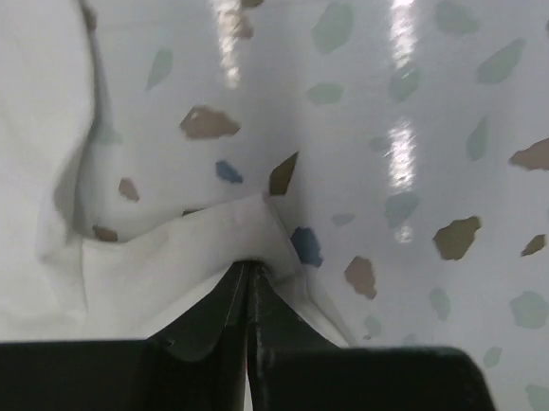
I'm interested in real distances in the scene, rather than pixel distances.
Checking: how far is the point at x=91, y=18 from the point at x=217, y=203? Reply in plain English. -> I get 7.5 cm.
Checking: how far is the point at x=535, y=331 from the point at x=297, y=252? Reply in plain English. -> I get 10.5 cm.
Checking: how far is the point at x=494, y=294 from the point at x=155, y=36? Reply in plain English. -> I get 15.9 cm.
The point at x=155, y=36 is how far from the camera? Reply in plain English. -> Depth: 12.0 cm.
